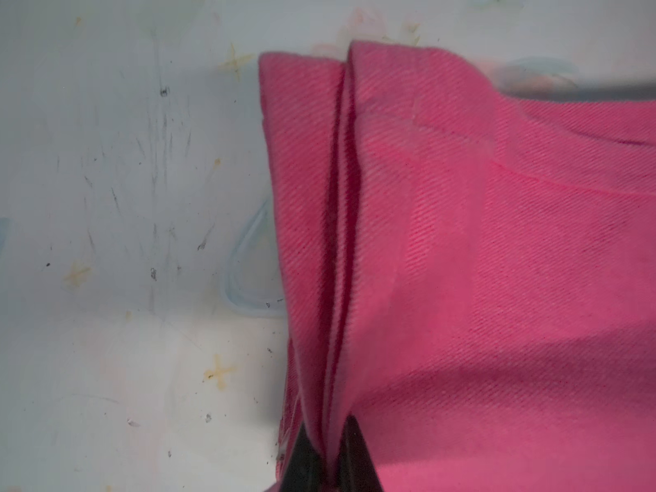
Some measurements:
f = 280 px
closer to camera (point (541,203) vs point (191,225)) - point (541,203)
point (127,148) depth value - 0.220 m
point (535,325) distance to camera - 0.120 m
point (231,79) depth (from camera) - 0.218 m
depth to point (211,269) - 0.198 m
Euclidean point (231,79)–point (279,378) - 0.210 m
